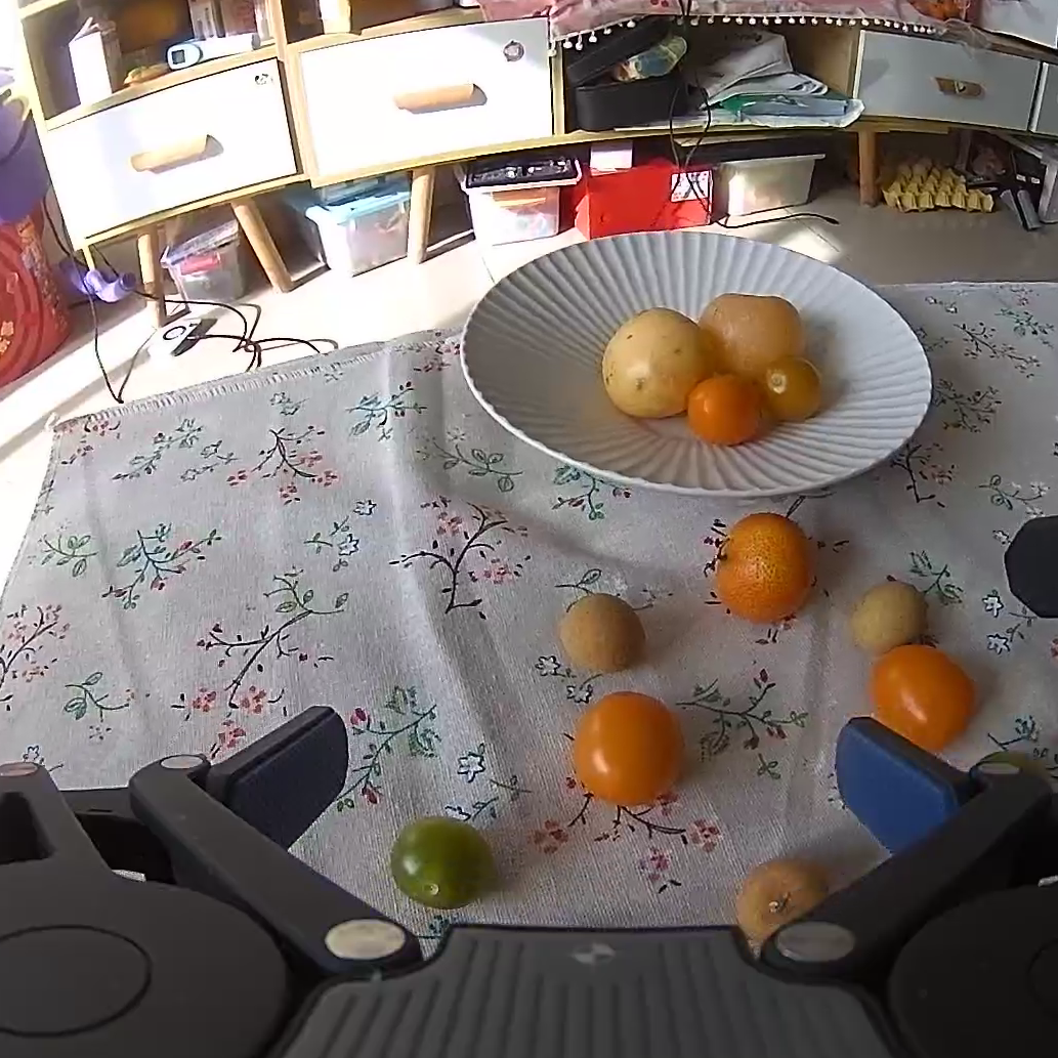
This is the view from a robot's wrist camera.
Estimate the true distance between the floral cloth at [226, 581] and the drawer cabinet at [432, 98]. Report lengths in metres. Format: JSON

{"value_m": 0.935}

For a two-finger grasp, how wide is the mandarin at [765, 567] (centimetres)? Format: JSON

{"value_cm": 3.2}

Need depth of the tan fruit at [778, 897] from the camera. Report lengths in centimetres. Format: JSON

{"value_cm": 17.9}

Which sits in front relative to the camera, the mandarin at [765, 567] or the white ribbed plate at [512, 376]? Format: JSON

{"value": "mandarin"}

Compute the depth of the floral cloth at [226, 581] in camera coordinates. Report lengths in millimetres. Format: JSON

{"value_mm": 277}

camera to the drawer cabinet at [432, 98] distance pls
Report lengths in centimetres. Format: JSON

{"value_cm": 94.4}

